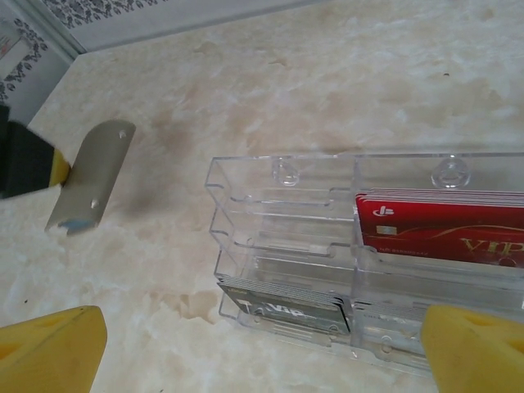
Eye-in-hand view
Centering the tool tip on the red card seen at (481, 233) calls for a sideways translation of 110mm to the right.
The forward distance from the fingertips along the gripper's axis to the red card seen at (481, 233) is 68mm.
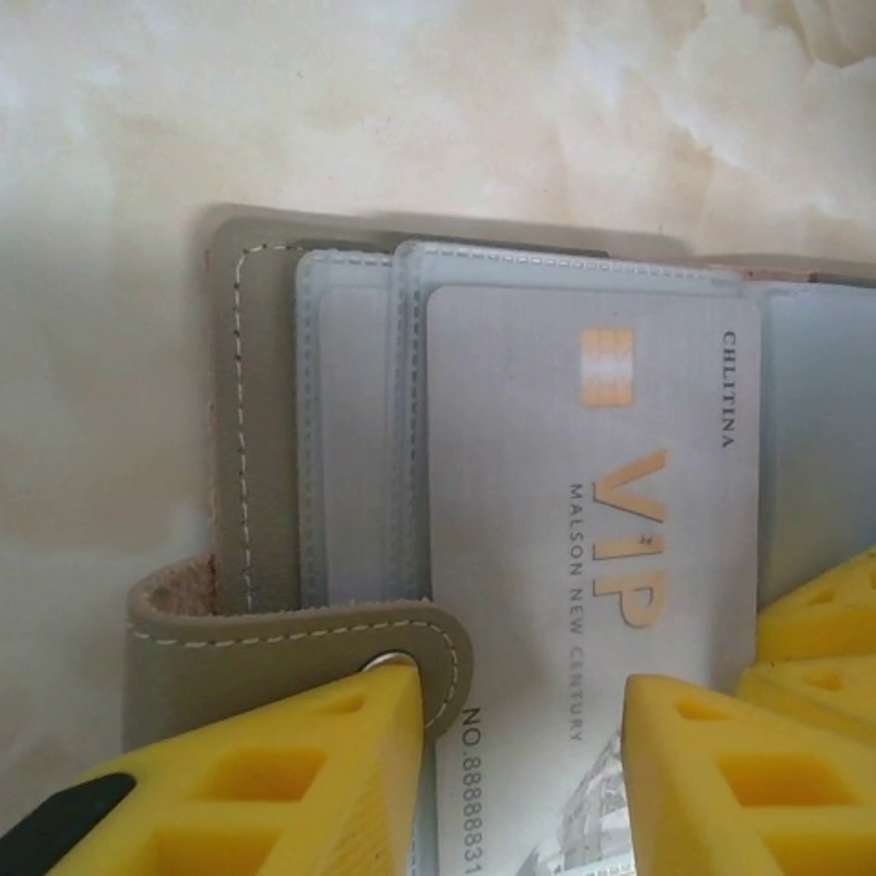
Centering the tool tip on the grey VIP card seen at (595, 415) calls for a sideways translation of 10mm to the right.
The forward distance from the fingertips along the gripper's axis to the grey VIP card seen at (595, 415) is 27mm.
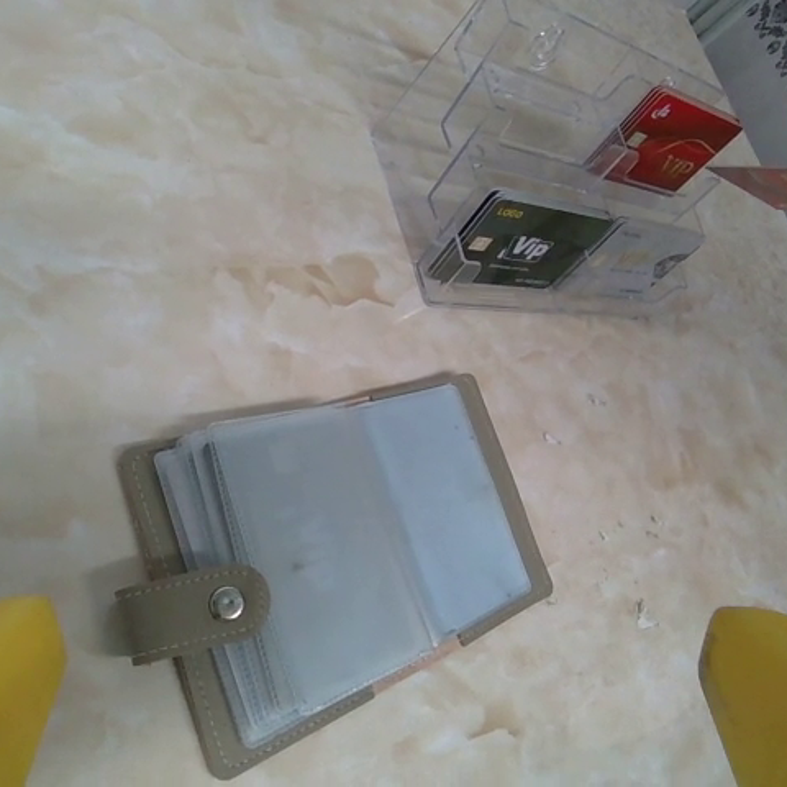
Centering the tool tip on the red credit card seen at (674, 131) calls for a sideways translation of 160mm to the right.
The forward distance from the fingertips along the gripper's axis to the grey bifold card holder seen at (332, 545) is 109mm.
